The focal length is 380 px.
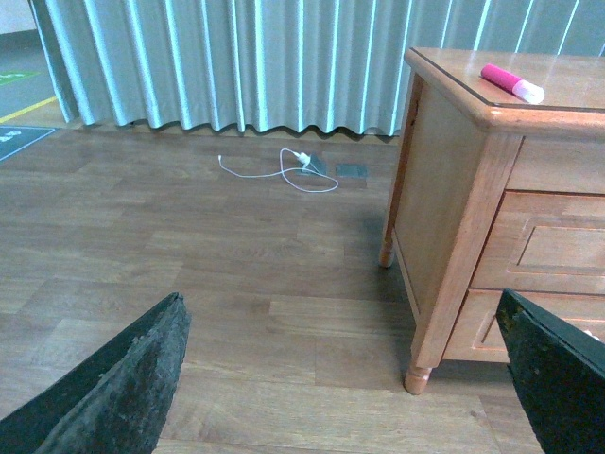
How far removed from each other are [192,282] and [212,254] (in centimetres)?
11.1

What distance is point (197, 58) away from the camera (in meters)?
1.569

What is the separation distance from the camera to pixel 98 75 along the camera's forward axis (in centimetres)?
164.3

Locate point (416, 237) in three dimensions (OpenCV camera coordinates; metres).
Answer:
(0.205, 0.009, 0.678)

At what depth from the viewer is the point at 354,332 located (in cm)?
79.5

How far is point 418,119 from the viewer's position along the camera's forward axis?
0.695 m

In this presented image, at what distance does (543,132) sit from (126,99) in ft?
5.767

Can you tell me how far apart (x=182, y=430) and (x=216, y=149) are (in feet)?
3.958

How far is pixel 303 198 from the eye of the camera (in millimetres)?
1279

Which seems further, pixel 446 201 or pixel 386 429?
pixel 386 429

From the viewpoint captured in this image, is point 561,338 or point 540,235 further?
point 540,235

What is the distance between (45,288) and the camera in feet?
2.872

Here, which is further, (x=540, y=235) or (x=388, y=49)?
(x=388, y=49)

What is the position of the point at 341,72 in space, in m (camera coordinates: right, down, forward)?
(0.171, -0.696, 1.633)

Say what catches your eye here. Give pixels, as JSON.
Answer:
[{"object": "white cable", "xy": [288, 169]}]

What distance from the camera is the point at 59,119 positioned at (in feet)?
6.041

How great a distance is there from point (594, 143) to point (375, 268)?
2.067 ft

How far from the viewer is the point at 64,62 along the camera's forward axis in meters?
1.623
